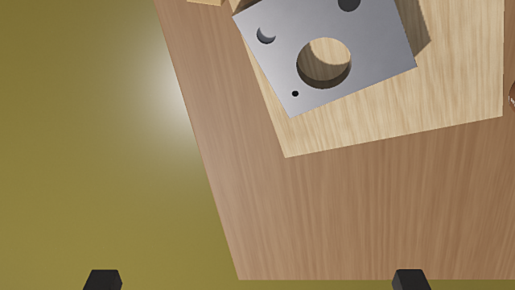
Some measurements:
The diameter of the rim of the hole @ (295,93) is 0.7cm.
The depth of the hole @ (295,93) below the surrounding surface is 1.2cm.
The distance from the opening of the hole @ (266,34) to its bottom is 0.5cm.
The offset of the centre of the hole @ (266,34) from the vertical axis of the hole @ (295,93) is 6.5cm.
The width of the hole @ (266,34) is 1.8cm.
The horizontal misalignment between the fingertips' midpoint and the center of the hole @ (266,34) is 2.4cm.
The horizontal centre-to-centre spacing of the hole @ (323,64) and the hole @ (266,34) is 6.1cm.
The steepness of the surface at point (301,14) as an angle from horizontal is 0°.
